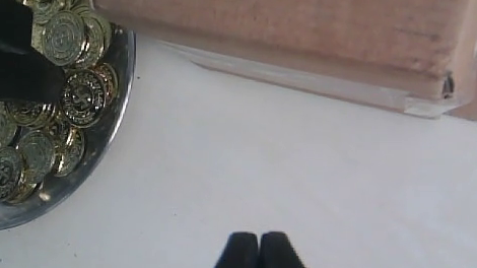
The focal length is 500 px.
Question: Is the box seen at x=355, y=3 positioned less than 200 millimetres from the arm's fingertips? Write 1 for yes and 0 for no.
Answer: 1

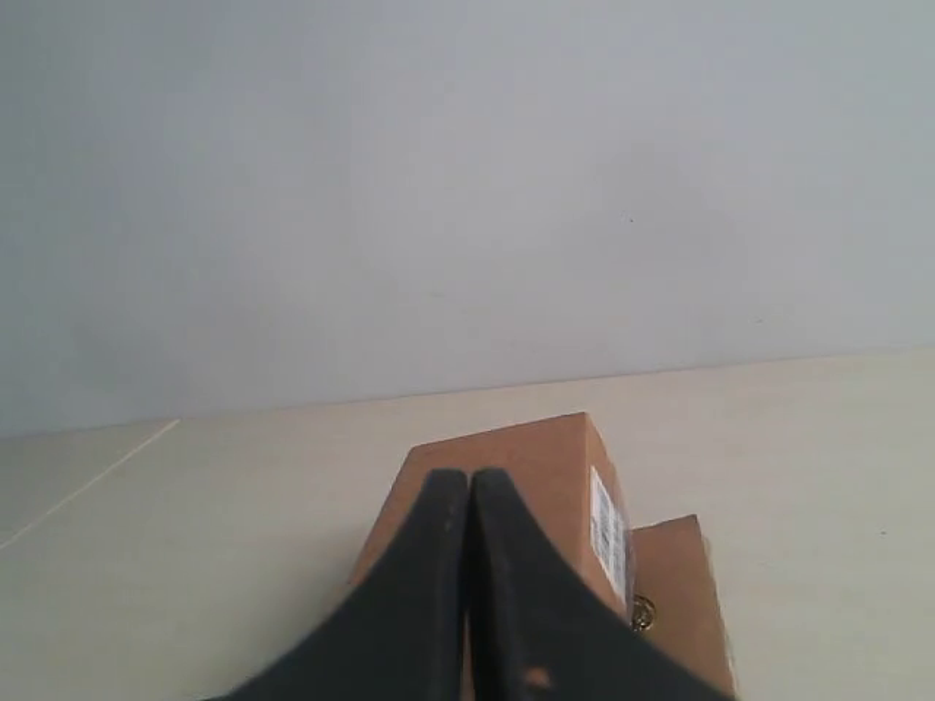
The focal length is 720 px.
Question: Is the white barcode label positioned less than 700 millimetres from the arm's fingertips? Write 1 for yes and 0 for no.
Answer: 1

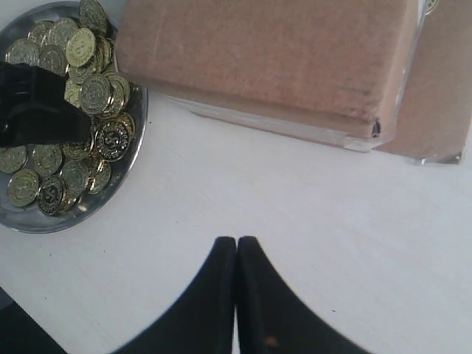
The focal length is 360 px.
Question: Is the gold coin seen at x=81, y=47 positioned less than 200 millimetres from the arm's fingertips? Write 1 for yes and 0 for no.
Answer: 0

